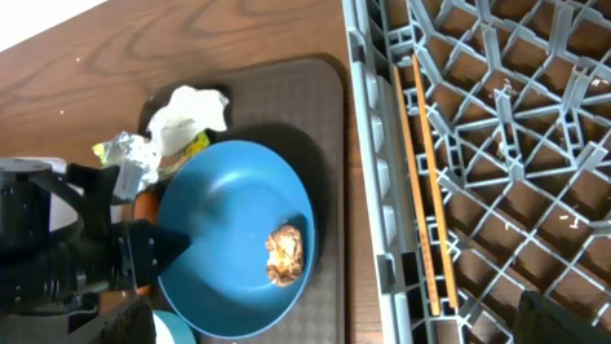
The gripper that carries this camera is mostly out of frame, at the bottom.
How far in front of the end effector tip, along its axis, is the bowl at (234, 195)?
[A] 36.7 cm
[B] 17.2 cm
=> A
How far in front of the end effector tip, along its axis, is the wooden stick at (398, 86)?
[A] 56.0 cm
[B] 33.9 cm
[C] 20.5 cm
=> B
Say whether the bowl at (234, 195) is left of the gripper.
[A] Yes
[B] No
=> A
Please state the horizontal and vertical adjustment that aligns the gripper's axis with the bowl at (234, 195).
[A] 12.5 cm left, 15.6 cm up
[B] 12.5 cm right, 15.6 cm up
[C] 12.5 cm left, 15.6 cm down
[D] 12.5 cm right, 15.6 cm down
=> C
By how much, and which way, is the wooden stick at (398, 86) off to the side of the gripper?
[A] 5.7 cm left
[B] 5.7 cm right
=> B
